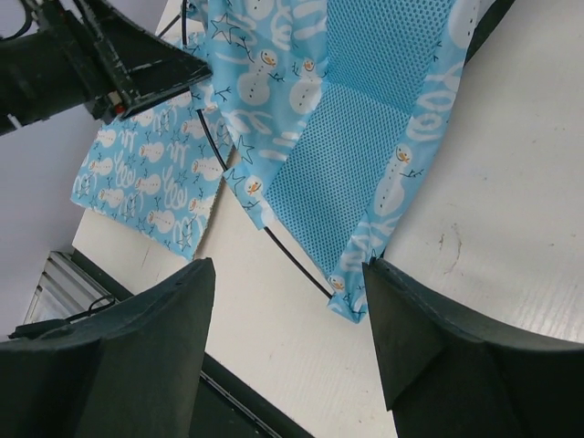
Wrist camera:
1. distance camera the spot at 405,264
about 34.9 cm
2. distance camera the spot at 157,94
about 29.5 cm
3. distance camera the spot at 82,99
about 28.4 cm
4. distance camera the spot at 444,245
about 33.3 cm
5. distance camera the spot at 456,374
about 6.7 cm
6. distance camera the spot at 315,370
about 37.5 cm
